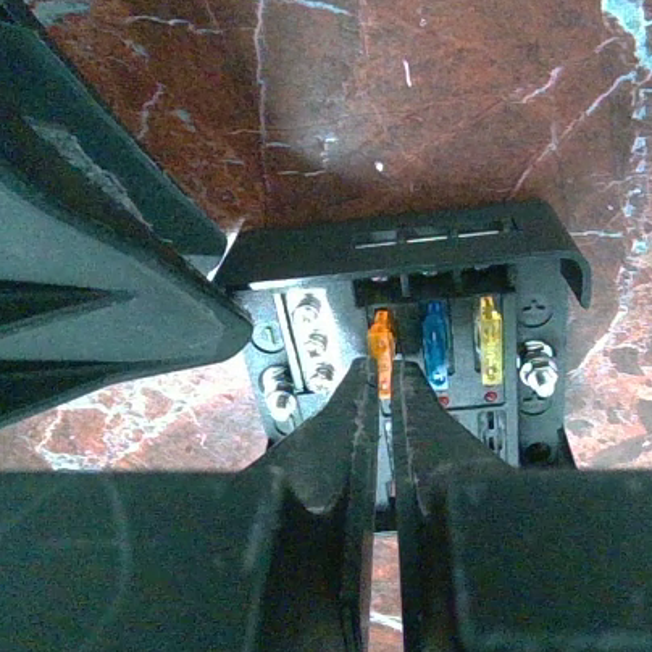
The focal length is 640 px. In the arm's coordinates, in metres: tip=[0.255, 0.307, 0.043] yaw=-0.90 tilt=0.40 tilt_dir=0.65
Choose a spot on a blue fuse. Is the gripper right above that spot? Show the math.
Blue fuse: pixel (436, 323)
Spot straight below the gripper: (367, 369)
Gap right in the image ≈ 0.016 m
Gap up in the image ≈ 0.010 m
Image right, in the arm's axes = (cos(yaw), sin(yaw)) = (cos(-0.90), sin(-0.90)) = (0.622, -0.783)
Image up, in the arm's axes = (-sin(yaw), cos(yaw)) = (0.783, 0.622)
Move = gap right × image right + gap up × image up = 0.016 × (0.622, -0.783) + 0.010 × (0.783, 0.622) = (0.018, -0.006) m
Goal = tip + move = (0.255, 0.307) + (0.018, -0.006) = (0.273, 0.301) m
Distance to move = √(0.018² + (-0.006)²) = 0.019 m
Lined up (within 0.02 m)? 0.019 < 0.02, so yes
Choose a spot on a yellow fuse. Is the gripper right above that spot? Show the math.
Yellow fuse: pixel (489, 320)
Spot straight below the gripper: (367, 369)
Gap right in the image ≈ 0.029 m
Gap up in the image ≈ 0.012 m
Image right, in the arm's axes = (cos(yaw), sin(yaw)) = (cos(-0.90), sin(-0.90)) = (0.622, -0.783)
Image up, in the arm's axes = (-sin(yaw), cos(yaw)) = (0.783, 0.622)
Move = gap right × image right + gap up × image up = 0.029 × (0.622, -0.783) + 0.012 × (0.783, 0.622) = (0.027, -0.015) m
Goal = tip + move = (0.255, 0.307) + (0.027, -0.015) = (0.282, 0.292) m
Distance to move = √(0.027² + (-0.015)²) = 0.031 m
Lined up (within 0.02 m)? 0.031 ≥ 0.02, so no
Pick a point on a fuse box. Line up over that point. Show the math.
Fuse box: pixel (460, 294)
Spot straight below the gripper: (367, 369)
Gap right in the image ≈ 0.021 m
Gap up in the image ≈ 0.017 m
Image right, in the arm's axes = (cos(yaw), sin(yaw)) = (cos(-0.90), sin(-0.90)) = (0.622, -0.783)
Image up, in the arm's axes = (-sin(yaw), cos(yaw)) = (0.783, 0.622)
Move = gap right × image right + gap up × image up = 0.021 × (0.622, -0.783) + 0.017 × (0.783, 0.622) = (0.026, -0.006) m
Goal = tip + move = (0.255, 0.307) + (0.026, -0.006) = (0.281, 0.301) m
Distance to move = √(0.026² + (-0.006)²) = 0.027 m
Lined up before moving (within 0.02 m)? 0.027 ≥ 0.02, so no
